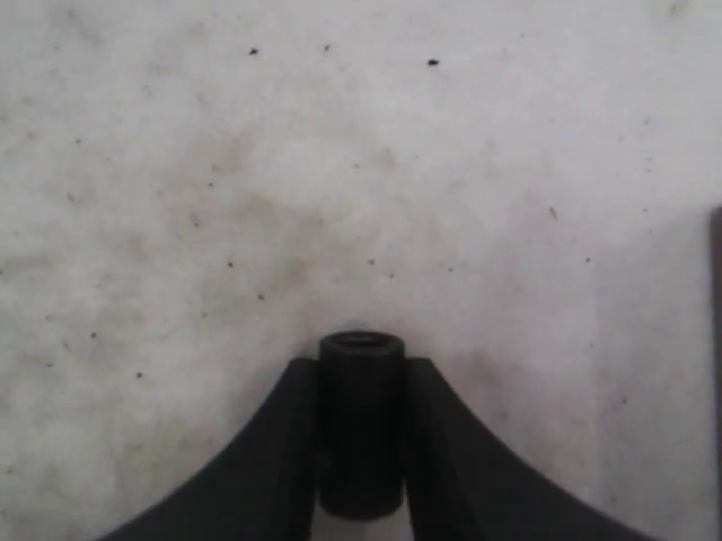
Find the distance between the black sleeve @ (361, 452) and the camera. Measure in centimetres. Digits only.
10
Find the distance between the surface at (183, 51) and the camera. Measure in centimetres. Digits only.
11
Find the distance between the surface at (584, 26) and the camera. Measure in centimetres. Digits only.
12
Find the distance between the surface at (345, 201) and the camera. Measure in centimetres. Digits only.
12
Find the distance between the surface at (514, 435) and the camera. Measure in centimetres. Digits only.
13
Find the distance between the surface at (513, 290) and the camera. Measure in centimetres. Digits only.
12
